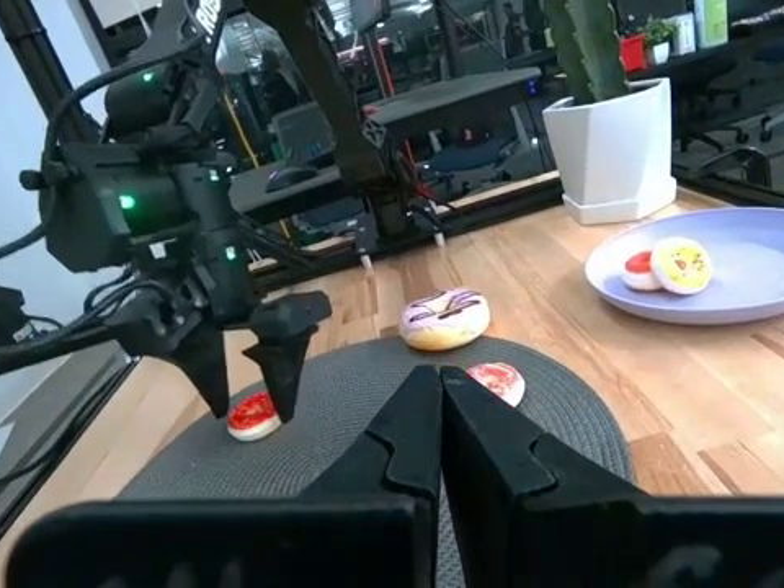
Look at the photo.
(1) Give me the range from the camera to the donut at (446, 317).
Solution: about 465 millimeters
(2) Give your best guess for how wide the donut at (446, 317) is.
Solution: about 81 millimeters
